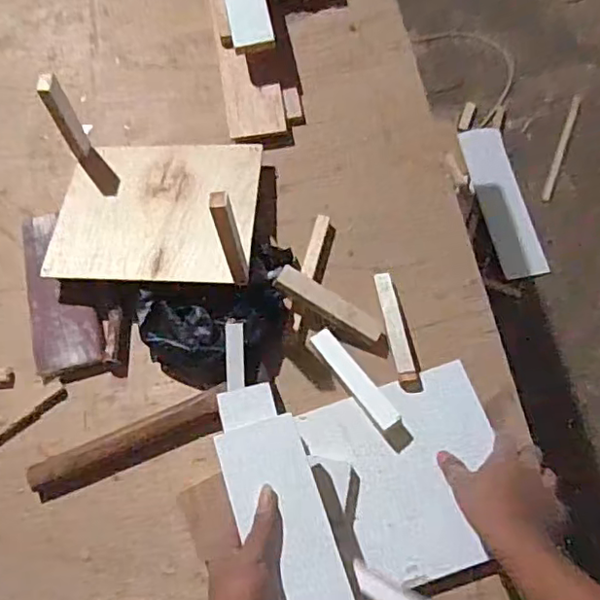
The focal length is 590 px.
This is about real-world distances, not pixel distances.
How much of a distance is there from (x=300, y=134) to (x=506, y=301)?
0.855 m

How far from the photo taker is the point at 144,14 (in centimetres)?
91.3

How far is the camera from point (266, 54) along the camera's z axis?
86.5 cm

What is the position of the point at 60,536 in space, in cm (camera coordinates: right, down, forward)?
(-28.1, 27.6, 69.7)

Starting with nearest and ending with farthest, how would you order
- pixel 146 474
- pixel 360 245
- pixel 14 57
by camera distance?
pixel 146 474, pixel 360 245, pixel 14 57

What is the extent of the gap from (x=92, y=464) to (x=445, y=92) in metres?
1.378

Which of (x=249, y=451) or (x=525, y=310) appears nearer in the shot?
(x=249, y=451)

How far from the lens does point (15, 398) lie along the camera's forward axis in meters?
0.729

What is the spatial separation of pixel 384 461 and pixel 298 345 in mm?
168

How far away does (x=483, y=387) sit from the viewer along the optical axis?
72.0 cm

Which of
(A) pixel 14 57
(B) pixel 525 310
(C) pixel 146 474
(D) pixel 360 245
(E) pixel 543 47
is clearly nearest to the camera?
(C) pixel 146 474

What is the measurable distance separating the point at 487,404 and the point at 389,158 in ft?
1.147

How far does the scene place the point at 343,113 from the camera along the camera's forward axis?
85.8cm

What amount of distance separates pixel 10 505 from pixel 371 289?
20.18 inches

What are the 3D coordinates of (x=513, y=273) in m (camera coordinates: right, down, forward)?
(0.522, -0.067, 1.495)

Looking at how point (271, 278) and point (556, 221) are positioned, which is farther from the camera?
point (556, 221)

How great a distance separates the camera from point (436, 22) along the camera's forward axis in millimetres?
1661

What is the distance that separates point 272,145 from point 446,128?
0.925 m

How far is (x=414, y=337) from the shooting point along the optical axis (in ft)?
2.483

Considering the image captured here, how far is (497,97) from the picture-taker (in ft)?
5.377

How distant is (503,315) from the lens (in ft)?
4.894

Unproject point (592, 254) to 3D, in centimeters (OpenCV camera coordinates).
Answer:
(71.7, -11.5, 151.1)

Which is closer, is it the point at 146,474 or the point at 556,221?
the point at 146,474
